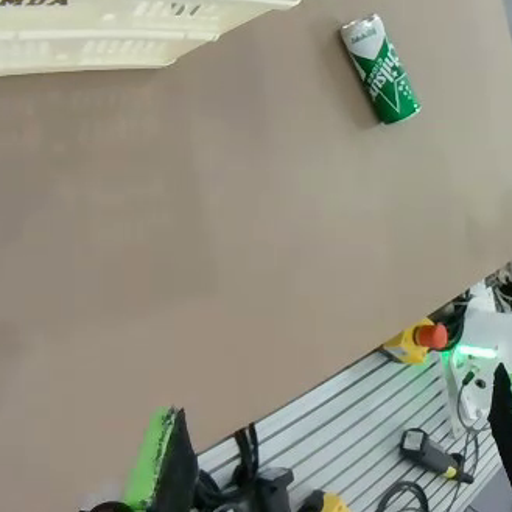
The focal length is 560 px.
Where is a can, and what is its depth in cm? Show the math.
Pixel: (371, 47)
Edge pixels: (358, 20), (403, 119)
Apparent span = √((403 − 358)² + (119 − 20)²) = 109 px
Actual span ≈ 14.8 cm
Depth = focal length × actual span / apparent span = 560 × 14.8 / 109 = 76.0 cm
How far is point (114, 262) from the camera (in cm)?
46.3
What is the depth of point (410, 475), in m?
0.92
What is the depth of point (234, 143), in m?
0.59
